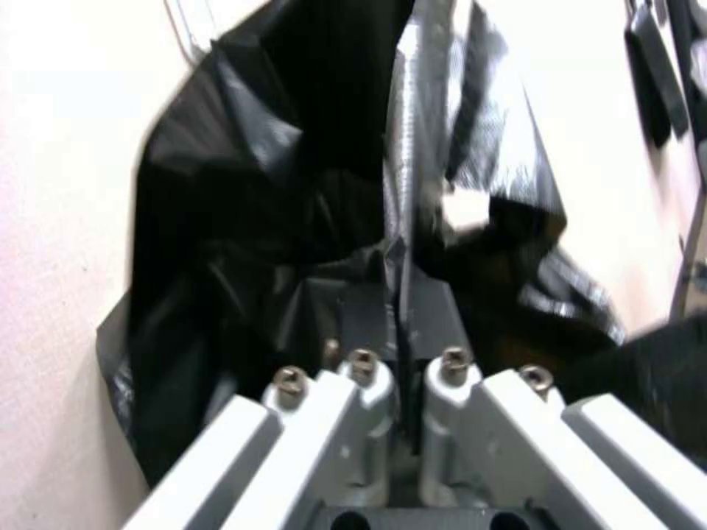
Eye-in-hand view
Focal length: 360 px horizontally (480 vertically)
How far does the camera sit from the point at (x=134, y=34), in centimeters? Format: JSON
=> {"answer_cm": 24.6}
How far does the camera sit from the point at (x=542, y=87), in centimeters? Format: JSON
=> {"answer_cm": 66.9}
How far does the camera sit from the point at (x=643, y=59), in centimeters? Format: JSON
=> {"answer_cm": 98.4}
